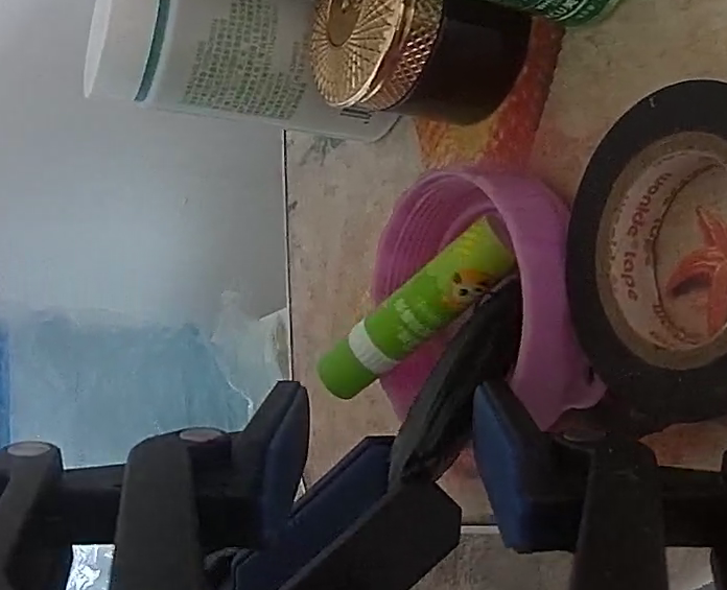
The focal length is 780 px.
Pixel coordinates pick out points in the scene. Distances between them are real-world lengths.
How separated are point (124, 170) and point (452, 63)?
74.5 centimetres

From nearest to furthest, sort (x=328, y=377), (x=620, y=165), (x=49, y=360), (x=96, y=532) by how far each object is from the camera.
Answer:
(x=96, y=532) → (x=620, y=165) → (x=328, y=377) → (x=49, y=360)

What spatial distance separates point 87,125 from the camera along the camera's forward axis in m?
0.866

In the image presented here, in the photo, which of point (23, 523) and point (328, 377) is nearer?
point (23, 523)

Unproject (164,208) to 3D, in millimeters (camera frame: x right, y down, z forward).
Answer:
(-235, -100, 899)

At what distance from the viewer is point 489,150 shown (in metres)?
0.226

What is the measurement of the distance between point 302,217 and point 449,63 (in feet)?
0.515

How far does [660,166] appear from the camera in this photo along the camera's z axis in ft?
0.497

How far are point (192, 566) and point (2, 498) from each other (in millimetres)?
25

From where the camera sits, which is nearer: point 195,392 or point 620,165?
point 620,165

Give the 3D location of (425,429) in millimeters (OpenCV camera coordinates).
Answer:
(12, 26, 148)

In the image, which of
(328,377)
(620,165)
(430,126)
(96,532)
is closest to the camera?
(96,532)

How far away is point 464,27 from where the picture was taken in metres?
0.201

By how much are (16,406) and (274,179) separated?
494mm

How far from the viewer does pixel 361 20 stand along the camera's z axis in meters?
0.205

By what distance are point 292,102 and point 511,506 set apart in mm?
191

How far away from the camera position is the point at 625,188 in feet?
0.516

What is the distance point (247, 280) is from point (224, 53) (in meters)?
0.706

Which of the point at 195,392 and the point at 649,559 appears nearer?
the point at 649,559

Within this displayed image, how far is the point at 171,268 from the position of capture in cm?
89.5

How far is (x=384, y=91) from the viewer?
21.0 cm

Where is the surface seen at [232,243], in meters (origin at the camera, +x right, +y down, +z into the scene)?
(-0.158, -0.061, 0.931)

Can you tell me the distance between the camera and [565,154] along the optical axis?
19.6cm
